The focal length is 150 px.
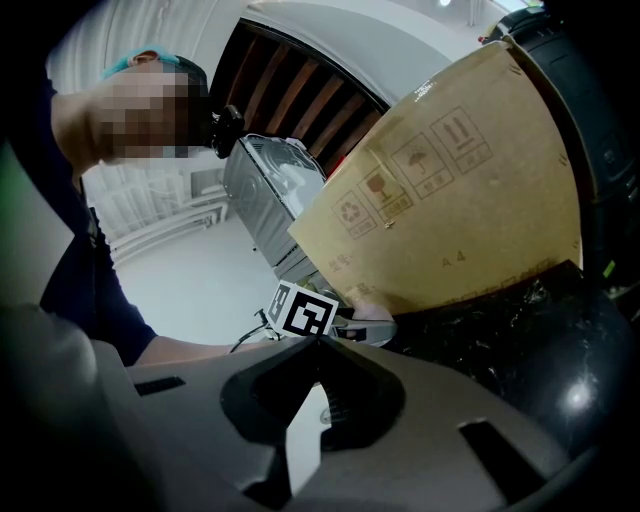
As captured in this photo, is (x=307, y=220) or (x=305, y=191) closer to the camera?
(x=307, y=220)

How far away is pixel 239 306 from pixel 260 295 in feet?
1.218

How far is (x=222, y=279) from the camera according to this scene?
81.05 inches

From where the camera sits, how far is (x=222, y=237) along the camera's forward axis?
2.276 meters

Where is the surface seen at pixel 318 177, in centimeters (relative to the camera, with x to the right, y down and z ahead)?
(-1.2, -52.7, 91.3)

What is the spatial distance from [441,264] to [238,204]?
1200mm

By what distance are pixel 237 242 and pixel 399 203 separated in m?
2.690

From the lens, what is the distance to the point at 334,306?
19.4 cm

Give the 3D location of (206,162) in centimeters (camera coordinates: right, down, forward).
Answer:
(-129.4, -109.3, 130.6)

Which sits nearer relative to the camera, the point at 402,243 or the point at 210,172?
the point at 402,243

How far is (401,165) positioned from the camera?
6.38 inches

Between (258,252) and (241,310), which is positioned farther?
(258,252)

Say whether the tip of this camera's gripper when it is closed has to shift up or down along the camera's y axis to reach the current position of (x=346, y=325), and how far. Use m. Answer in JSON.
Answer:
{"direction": "down", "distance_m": 0.041}

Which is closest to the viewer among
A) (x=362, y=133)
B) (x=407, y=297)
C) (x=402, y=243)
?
(x=402, y=243)

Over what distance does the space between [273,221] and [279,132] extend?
4.034ft

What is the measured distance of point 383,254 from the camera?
24.4cm

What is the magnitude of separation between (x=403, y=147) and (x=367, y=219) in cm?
11.4

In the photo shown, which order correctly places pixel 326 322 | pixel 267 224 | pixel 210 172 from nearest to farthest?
1. pixel 326 322
2. pixel 267 224
3. pixel 210 172

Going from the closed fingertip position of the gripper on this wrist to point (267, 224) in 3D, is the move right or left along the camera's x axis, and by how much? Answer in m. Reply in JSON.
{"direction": "left", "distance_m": 0.314}

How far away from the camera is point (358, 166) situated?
191 millimetres

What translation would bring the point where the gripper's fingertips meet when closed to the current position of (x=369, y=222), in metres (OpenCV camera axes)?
(0.084, -0.110, 0.122)

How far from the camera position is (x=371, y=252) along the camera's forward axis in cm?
25.4

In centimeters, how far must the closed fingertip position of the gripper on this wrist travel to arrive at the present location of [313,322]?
8.3

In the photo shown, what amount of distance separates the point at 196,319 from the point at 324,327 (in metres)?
2.367

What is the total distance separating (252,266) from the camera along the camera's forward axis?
2.403 meters

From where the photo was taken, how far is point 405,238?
0.687 ft

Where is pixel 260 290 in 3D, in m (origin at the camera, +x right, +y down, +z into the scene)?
(-0.969, 0.521, 2.330)
